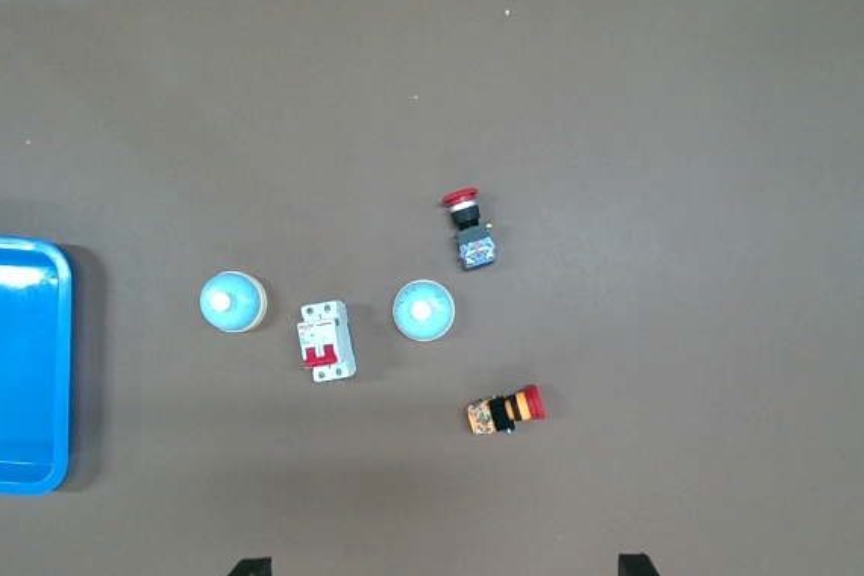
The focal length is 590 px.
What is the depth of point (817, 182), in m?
0.619
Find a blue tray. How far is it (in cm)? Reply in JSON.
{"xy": [34, 281], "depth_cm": 61.1}
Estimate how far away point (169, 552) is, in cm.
63.9
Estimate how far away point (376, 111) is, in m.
0.608
